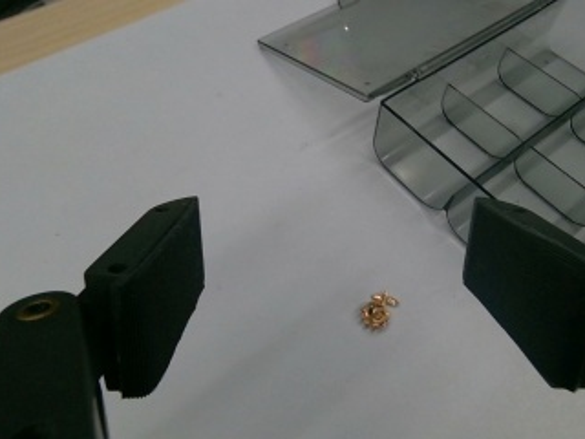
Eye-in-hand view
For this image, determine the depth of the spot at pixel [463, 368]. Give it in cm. about 18.9 centimeters
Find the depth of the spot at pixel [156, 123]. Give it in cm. about 26.9 centimeters
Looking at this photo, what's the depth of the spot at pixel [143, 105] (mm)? about 277 millimeters
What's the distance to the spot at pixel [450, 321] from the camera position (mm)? about 200 millimeters
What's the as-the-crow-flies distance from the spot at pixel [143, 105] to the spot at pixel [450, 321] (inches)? about 9.4 inches
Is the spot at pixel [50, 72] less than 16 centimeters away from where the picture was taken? no
